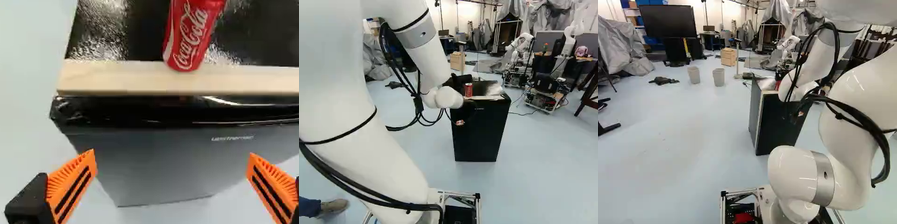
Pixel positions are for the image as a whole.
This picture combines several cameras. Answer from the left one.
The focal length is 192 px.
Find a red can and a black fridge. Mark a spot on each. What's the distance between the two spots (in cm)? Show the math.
Red can: at (194, 22), depth ≈ 20.5 cm
Black fridge: at (175, 154), depth ≈ 34.0 cm
Offset in the image plane ≈ 16.9 cm
Depth offset = 34.0 − 20.5 = 13.5 cm
Straight-line distance = √(offset in the image plane² + depth offset²) = √(16.9² + 13.5²) = 21.6 cm
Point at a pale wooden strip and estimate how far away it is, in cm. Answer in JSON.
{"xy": [117, 76], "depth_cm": 25.2}
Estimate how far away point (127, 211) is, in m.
0.836
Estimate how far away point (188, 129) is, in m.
0.260
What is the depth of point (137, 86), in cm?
24.6
